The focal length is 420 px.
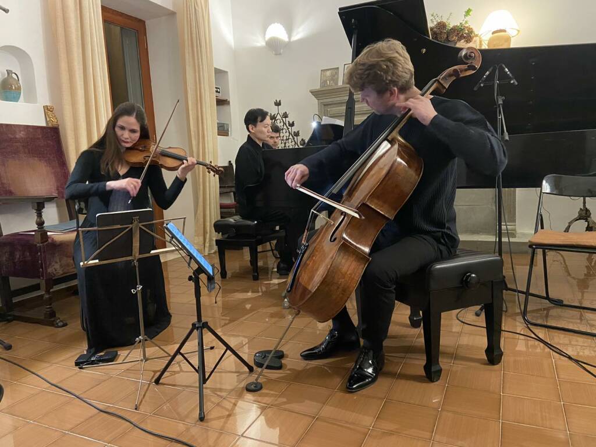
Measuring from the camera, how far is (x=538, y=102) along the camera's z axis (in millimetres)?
2973

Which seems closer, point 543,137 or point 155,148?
point 155,148

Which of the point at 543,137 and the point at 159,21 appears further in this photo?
the point at 159,21

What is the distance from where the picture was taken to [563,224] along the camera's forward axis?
4246 millimetres

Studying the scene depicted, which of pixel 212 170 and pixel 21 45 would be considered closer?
pixel 212 170

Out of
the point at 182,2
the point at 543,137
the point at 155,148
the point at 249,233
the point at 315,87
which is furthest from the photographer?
the point at 315,87

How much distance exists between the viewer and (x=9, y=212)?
2920mm

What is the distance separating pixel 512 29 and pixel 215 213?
3540mm

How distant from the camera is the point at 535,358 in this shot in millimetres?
1842

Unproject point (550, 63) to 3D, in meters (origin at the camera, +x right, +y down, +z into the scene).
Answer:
(1.70, -1.07, 2.83)

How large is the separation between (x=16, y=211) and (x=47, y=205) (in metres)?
0.21

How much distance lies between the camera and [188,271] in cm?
379

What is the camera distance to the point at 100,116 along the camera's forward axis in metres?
3.37

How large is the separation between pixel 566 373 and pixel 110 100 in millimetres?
3652

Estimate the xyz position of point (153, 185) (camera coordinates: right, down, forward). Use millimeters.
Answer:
(-847, -220, 2465)

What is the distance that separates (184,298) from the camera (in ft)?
9.82

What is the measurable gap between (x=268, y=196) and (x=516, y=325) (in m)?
1.80

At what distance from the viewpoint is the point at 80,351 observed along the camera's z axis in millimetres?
2162

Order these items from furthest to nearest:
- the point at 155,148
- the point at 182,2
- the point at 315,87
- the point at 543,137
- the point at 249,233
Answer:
the point at 315,87 → the point at 182,2 → the point at 249,233 → the point at 543,137 → the point at 155,148

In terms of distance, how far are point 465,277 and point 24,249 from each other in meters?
2.48

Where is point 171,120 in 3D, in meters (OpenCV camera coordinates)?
(-1.42, -1.16, 4.74)

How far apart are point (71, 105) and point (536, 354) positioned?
3.41 m

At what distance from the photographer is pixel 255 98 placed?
18.2ft
